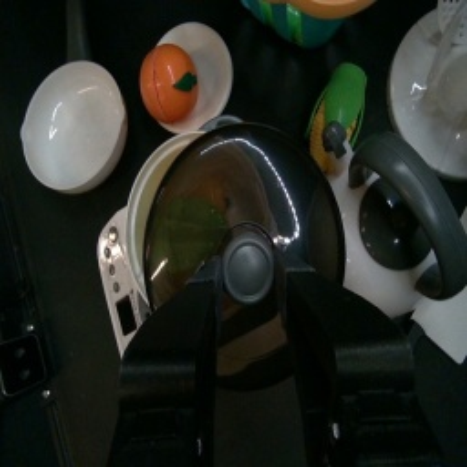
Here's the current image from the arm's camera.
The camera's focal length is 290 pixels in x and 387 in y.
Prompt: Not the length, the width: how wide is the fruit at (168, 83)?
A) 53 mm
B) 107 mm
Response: A

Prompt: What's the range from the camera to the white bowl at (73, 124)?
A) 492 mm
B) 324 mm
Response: B

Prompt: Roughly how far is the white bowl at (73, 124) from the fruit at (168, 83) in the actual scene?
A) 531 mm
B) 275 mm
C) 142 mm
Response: C

